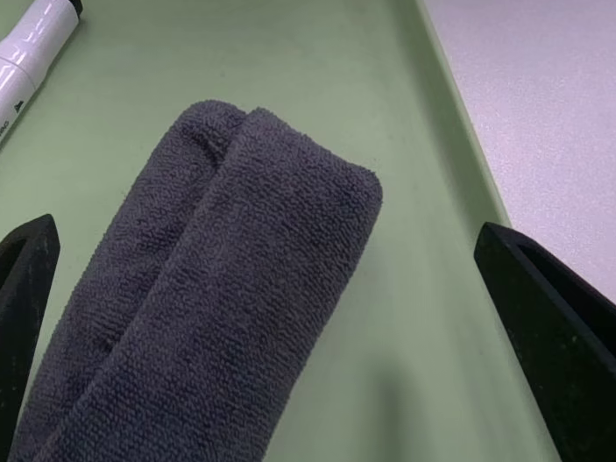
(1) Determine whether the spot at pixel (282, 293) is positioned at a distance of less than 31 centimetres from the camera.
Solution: yes
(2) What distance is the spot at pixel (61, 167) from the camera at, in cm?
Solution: 17.6
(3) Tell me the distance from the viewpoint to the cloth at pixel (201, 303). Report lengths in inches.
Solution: 4.7
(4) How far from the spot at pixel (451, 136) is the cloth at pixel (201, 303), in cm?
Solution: 11.4
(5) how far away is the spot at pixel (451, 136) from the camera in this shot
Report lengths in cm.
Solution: 19.6
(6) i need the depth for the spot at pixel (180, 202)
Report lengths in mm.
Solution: 132
